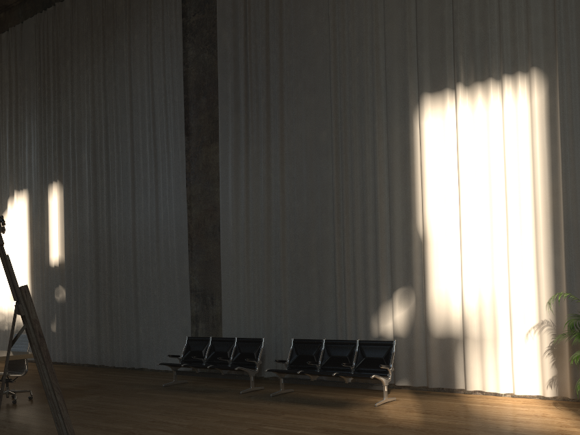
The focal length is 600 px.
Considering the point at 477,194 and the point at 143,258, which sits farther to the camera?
the point at 143,258

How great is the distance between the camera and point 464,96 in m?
8.76

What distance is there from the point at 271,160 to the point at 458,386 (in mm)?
5080

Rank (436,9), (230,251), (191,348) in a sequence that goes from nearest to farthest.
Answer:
(436,9) < (191,348) < (230,251)

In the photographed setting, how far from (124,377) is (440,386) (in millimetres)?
6295

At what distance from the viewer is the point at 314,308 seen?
9.99 metres

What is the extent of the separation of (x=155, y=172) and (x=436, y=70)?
6239 mm

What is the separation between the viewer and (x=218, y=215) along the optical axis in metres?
11.7

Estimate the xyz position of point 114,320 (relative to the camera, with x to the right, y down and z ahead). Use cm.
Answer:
(-383, 225, 1311)

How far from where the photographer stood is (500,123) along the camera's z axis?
27.7 ft

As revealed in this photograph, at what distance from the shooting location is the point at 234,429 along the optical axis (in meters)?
6.57

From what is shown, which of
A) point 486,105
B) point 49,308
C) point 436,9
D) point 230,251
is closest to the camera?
point 486,105

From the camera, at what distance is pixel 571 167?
25.5 feet

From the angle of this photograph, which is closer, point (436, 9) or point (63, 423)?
point (63, 423)

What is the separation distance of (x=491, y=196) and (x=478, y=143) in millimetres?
779

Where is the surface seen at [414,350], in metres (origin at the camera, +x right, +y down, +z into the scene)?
(1.87, 1.98, 8.77)

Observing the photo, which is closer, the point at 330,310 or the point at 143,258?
the point at 330,310

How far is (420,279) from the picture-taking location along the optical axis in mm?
8921

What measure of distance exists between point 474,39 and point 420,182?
6.88 ft

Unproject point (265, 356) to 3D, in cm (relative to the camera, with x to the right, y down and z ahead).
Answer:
(-45, 244, 1044)

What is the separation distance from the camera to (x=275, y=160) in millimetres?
10811

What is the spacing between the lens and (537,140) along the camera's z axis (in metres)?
8.03

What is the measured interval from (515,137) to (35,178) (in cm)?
1185
